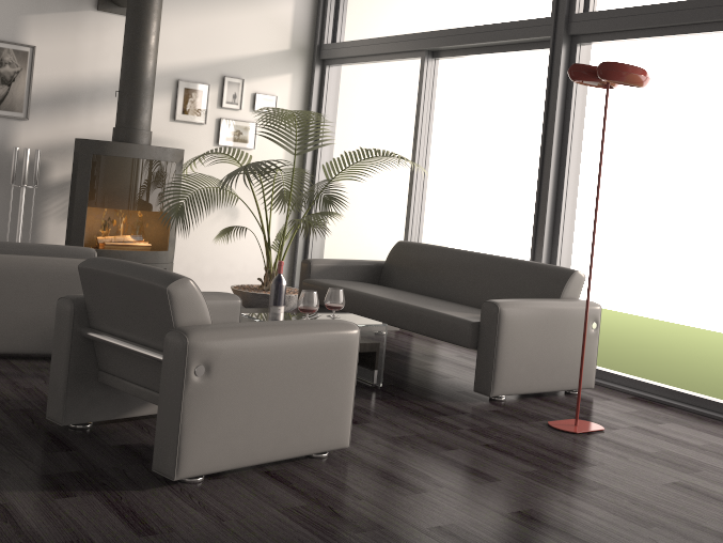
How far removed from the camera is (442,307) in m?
5.58

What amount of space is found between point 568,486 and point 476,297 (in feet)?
7.97

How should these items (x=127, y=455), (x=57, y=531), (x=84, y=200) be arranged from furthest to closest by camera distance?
(x=84, y=200)
(x=127, y=455)
(x=57, y=531)

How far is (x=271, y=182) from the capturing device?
8.48 metres

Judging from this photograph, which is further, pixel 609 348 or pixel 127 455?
pixel 609 348

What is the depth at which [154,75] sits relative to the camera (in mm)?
7371

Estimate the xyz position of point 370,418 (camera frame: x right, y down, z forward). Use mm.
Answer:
(44, 688, 4553)

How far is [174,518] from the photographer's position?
10.1 feet

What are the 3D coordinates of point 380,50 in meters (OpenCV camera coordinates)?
(0.16, -1.87, 7.92)

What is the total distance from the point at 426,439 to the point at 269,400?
96 cm

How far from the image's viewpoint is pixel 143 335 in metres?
3.62

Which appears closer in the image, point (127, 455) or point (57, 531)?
point (57, 531)

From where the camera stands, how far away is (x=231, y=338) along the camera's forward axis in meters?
3.42

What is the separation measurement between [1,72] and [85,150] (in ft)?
3.09

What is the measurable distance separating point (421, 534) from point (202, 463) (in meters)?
0.82

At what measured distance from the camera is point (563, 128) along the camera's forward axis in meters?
6.22

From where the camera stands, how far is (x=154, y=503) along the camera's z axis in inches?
126

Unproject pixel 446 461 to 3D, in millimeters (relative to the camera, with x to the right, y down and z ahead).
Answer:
(353, 773, 3944)

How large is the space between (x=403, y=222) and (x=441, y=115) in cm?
120

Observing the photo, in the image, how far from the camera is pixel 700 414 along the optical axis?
521 centimetres

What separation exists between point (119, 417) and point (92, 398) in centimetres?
16

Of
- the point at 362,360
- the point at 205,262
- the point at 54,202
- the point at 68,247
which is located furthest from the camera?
the point at 205,262

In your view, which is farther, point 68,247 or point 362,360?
point 68,247
